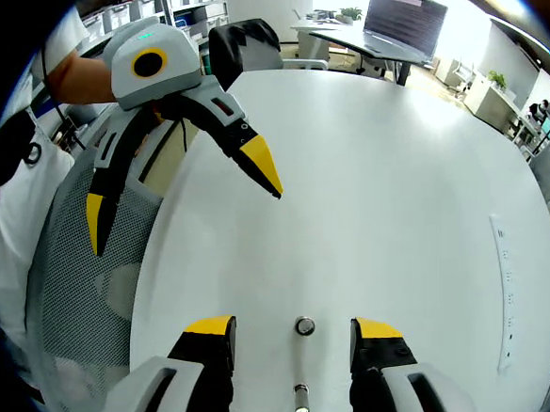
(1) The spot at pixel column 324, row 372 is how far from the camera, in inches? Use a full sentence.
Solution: The spot at pixel column 324, row 372 appears at a camera distance of 5.7 in.
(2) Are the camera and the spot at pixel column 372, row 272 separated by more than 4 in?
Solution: Yes
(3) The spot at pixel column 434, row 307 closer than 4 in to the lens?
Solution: No
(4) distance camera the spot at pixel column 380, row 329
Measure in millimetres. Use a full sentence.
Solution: In this image, the depth of the spot at pixel column 380, row 329 is roughly 75 mm.
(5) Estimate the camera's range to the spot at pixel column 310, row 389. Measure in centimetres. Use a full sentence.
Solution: The range from the camera to the spot at pixel column 310, row 389 is 13.6 cm.
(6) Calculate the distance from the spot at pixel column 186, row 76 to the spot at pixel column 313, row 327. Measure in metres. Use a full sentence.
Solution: The actual distance between the spot at pixel column 186, row 76 and the spot at pixel column 313, row 327 is close to 0.258 m.
